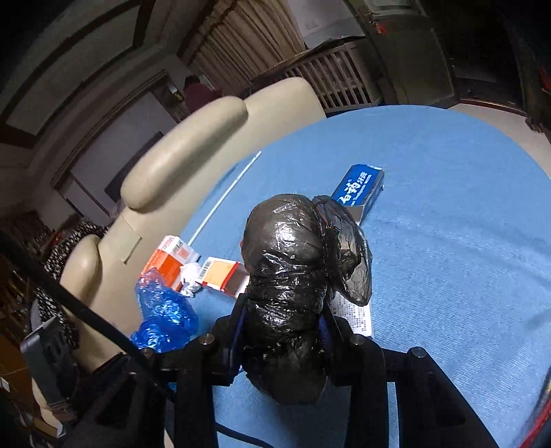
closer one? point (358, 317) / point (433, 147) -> point (358, 317)
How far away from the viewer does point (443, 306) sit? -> approx. 15.4 cm
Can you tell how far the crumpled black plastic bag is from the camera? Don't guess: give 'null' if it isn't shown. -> approx. 9.4 cm
